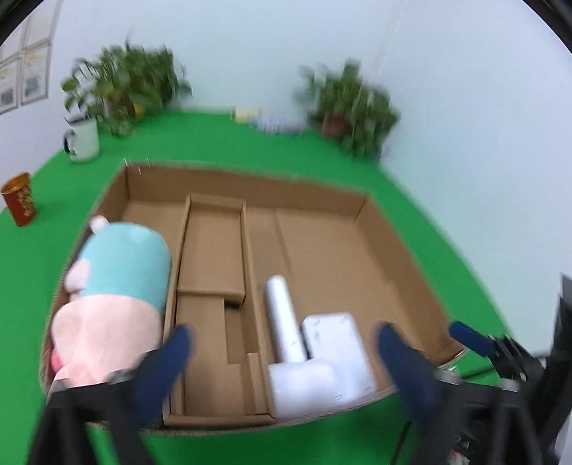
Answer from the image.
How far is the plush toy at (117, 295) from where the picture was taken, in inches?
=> 6.4in
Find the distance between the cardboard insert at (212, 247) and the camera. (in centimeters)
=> 30.9cm
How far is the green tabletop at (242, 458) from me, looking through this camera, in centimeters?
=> 16.4cm
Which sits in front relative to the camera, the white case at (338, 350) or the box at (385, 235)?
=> The white case
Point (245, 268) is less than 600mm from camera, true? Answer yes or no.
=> Yes
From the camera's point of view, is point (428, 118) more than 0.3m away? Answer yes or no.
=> Yes
